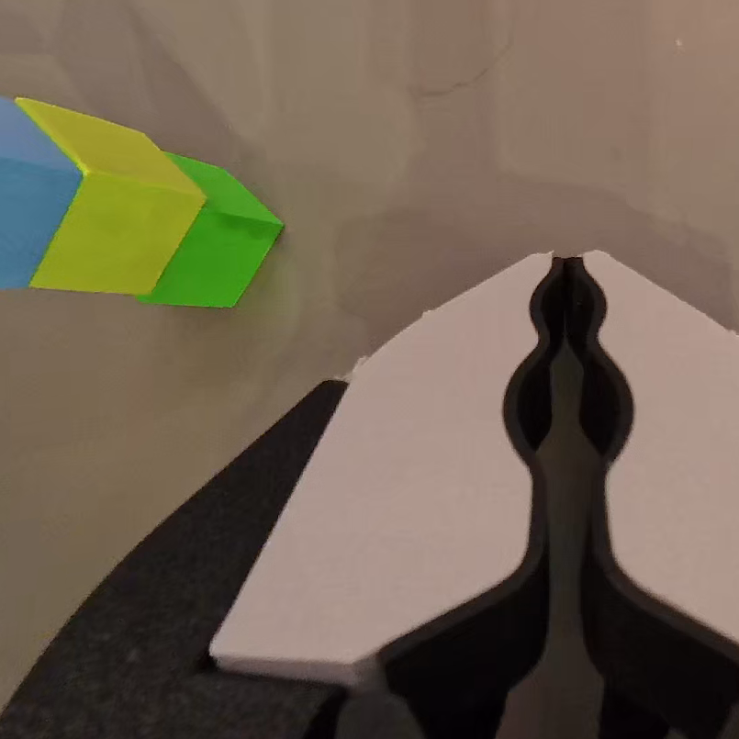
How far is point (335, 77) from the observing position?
0.176 m

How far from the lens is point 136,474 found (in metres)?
0.215

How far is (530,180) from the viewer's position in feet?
0.478

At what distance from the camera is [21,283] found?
0.152 m

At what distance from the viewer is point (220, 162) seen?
7.78 inches

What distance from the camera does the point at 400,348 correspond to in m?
0.103

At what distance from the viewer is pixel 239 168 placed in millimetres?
194

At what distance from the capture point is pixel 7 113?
14.7 centimetres
